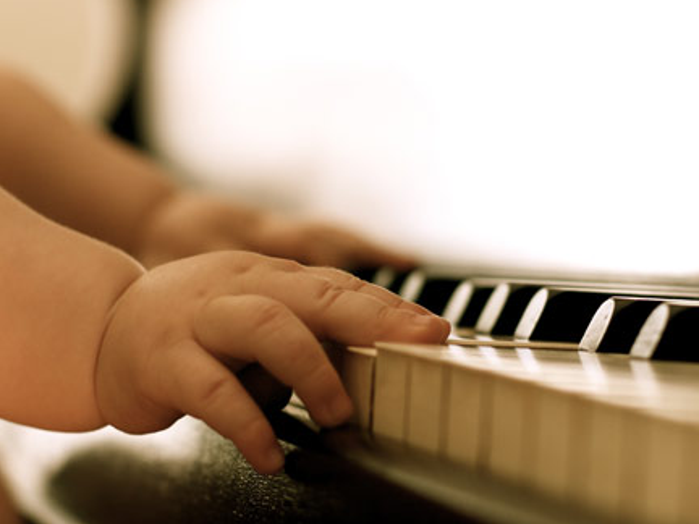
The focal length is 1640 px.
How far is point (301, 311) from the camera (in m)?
0.45
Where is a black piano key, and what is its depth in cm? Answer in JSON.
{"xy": [685, 330], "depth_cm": 46.2}
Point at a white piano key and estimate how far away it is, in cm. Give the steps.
Pixel: (510, 431)
Edge pixels: (508, 379), (513, 482)
Apparent span = sqrt((513 - 508)^2 + (482 - 379)^2) = 103 px
Physical span ≈ 2.4 cm
Distance = focal length * physical span / apparent span = 1640 * 2.4 / 103 = 38.2 cm
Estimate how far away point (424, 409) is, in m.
0.41
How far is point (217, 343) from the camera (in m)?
0.44
